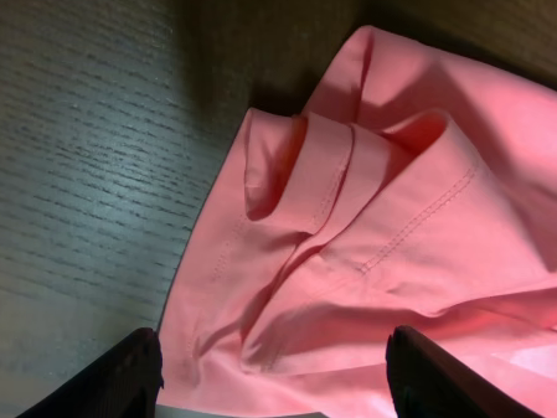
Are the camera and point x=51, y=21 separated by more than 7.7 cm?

yes

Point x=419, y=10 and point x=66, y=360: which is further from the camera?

point x=66, y=360

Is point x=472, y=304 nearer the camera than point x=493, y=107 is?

no

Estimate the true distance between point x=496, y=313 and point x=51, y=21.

21.2 cm

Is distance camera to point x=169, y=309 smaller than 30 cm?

yes

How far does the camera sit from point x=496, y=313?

18.4 cm

